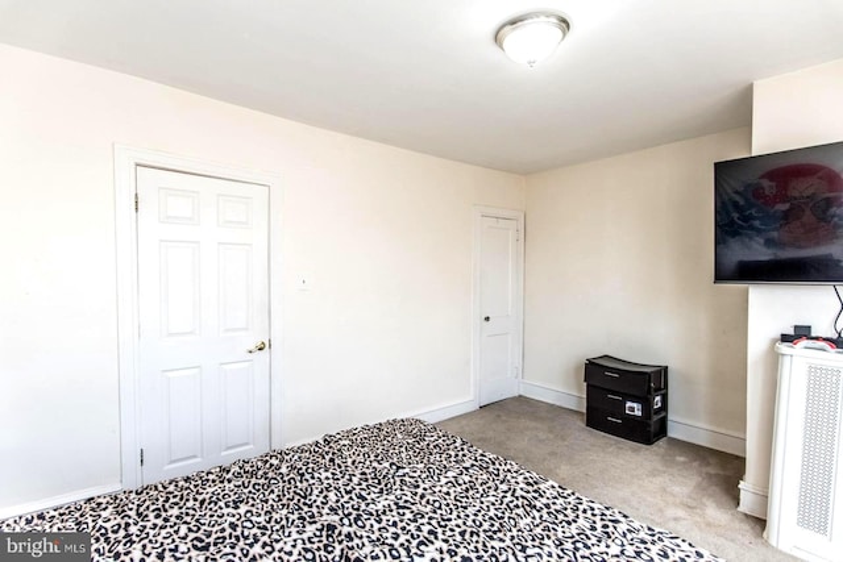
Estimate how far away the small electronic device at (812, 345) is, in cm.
205.9
